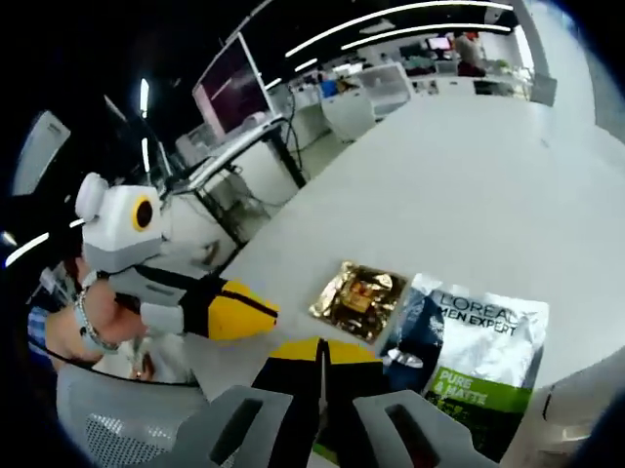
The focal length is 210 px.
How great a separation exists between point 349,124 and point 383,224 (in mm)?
2680

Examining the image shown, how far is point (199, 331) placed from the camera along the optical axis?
113 millimetres

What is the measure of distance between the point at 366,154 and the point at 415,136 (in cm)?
11.7

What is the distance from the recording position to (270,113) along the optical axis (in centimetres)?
37.0

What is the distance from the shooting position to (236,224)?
6.193 feet

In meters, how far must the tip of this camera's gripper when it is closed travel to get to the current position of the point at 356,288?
0.05

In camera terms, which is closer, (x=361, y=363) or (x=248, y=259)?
(x=361, y=363)

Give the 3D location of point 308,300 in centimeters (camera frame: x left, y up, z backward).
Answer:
(1.6, -5.3, -18.8)

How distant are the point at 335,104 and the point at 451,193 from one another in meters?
2.68

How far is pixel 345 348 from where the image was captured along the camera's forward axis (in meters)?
0.09

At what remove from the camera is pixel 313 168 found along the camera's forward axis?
251.9cm

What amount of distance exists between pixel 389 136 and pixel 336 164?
0.15 m

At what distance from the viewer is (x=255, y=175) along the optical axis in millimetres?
1738

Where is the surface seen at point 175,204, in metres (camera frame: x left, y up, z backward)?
(1.085, 0.290, -1.197)

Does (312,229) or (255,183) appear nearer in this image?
(312,229)

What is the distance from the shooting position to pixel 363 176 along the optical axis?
0.32 m

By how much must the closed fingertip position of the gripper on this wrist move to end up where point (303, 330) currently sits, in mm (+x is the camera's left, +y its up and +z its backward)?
(30, -19, -40)

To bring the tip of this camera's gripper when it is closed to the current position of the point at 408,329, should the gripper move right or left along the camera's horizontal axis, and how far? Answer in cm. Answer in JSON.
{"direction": "right", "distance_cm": 4.7}

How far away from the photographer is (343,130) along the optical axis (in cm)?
252.0

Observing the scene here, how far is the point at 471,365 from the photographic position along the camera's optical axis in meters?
0.09

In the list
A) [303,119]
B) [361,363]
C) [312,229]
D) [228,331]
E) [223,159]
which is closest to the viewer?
[361,363]

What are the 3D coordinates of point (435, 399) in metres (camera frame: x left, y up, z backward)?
(-0.066, -0.093, -0.085)

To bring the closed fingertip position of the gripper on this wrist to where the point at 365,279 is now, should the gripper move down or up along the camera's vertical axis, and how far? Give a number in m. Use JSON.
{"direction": "up", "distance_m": 0.024}

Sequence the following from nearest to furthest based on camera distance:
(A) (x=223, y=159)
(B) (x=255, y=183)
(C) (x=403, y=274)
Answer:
(C) (x=403, y=274), (A) (x=223, y=159), (B) (x=255, y=183)

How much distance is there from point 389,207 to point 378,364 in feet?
0.64

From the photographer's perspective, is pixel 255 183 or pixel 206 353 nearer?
pixel 206 353

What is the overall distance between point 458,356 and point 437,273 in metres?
0.07
